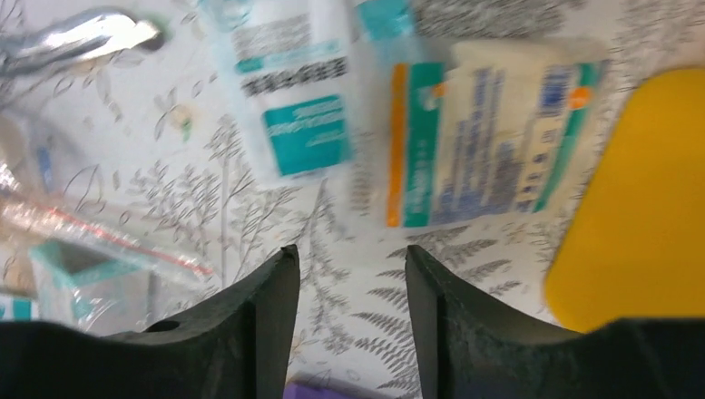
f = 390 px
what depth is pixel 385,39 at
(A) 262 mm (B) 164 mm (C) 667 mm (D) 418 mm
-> (B)
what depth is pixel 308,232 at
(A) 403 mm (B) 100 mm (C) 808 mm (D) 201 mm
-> (D)
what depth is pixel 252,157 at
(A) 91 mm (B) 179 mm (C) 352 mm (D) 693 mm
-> (B)
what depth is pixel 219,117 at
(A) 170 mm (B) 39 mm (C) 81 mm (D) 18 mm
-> (A)
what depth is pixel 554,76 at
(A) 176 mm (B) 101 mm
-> (A)
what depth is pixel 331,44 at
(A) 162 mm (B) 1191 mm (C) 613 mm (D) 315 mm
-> (A)
